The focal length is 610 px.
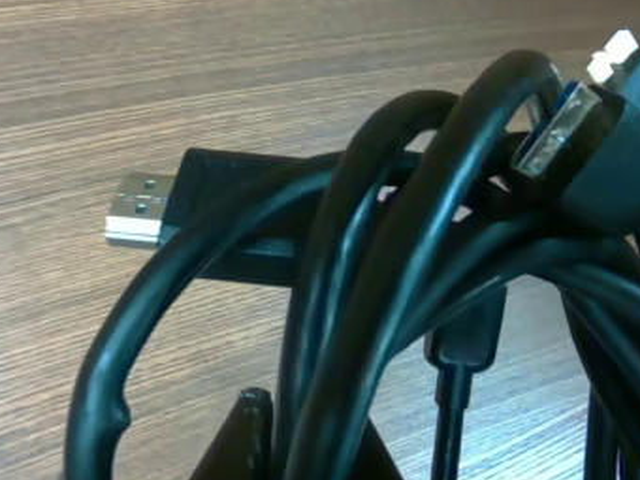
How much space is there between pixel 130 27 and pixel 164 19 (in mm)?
21

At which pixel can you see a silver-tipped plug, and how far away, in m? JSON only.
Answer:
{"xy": [136, 206], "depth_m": 0.104}

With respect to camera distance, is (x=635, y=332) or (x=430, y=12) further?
(x=430, y=12)

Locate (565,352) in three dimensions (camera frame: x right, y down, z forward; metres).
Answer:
(0.180, 0.082, 0.456)

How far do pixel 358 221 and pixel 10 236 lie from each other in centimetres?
28.5

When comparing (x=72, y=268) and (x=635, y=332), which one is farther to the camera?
(x=72, y=268)

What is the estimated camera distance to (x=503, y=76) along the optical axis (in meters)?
0.084

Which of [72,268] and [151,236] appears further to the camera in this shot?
[72,268]

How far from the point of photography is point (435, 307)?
86mm

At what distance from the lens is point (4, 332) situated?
1.015ft

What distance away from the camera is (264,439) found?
0.081m

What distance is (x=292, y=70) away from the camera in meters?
0.386

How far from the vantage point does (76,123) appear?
330mm

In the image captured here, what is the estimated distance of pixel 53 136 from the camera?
325 millimetres

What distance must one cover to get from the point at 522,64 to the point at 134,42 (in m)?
0.308

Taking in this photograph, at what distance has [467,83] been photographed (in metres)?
0.442

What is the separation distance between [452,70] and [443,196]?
1.270 feet

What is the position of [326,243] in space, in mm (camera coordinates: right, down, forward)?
(1, 0, 82)
